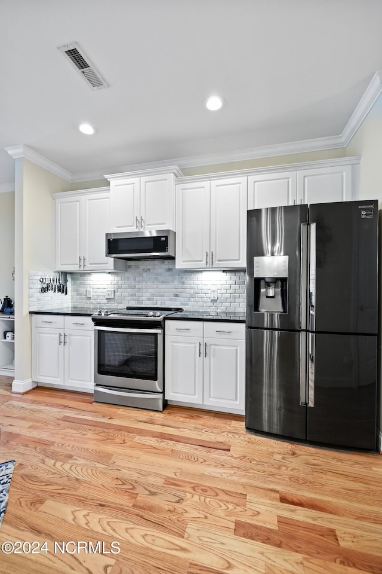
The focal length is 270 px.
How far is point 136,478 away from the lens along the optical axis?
71.1 inches

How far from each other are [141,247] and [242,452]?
2190mm

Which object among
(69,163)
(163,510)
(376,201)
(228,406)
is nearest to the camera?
(163,510)

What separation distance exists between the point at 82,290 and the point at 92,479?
261 centimetres

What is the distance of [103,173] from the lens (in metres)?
3.77

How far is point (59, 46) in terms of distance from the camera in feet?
5.90

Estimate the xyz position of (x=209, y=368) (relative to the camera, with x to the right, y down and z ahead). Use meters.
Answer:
(0.19, 0.80, 2.71)

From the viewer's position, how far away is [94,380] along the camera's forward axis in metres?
3.07

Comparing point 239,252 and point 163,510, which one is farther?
point 239,252

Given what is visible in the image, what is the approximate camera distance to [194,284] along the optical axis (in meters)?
3.39

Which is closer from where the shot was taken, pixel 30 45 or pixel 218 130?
pixel 30 45

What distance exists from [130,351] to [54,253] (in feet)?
5.91

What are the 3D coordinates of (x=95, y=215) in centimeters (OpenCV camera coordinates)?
(-120, -90, 347)

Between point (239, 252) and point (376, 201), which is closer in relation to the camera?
point (376, 201)

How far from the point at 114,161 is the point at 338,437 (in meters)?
3.74

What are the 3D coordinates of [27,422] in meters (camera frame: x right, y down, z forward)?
(-1.52, 1.26, 2.55)

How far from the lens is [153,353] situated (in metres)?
2.84

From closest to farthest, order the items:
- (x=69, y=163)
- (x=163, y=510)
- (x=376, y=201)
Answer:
(x=163, y=510) → (x=376, y=201) → (x=69, y=163)

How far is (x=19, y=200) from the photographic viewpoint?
3229mm

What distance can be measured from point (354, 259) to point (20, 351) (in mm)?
3593

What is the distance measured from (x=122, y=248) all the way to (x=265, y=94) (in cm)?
202

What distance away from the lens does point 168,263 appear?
3.49 meters

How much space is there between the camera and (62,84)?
7.02ft
